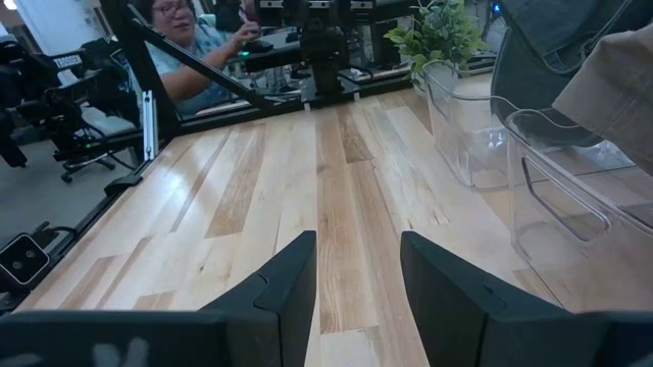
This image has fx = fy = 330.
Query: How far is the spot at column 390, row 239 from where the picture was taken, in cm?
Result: 32.1 centimeters
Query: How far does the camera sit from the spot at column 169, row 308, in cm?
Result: 29.9 centimeters
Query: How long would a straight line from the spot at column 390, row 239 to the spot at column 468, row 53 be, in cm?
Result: 40.8 centimeters
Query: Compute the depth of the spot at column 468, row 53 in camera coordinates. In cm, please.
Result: 56.1 centimeters
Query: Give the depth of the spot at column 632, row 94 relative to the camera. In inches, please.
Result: 8.9 inches
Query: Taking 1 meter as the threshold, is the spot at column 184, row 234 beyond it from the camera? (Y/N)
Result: N
